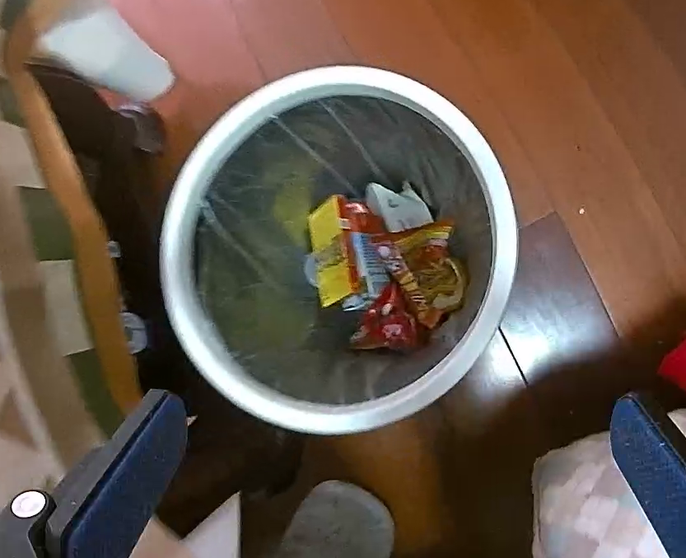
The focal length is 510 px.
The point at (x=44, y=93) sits 49.3cm from the camera.
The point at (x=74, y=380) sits 32.8cm from the camera.
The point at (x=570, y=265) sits 54.8cm from the camera.
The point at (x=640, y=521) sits 22.1cm from the camera.
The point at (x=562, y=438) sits 54.0cm from the camera.
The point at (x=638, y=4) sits 52.8cm from the camera.
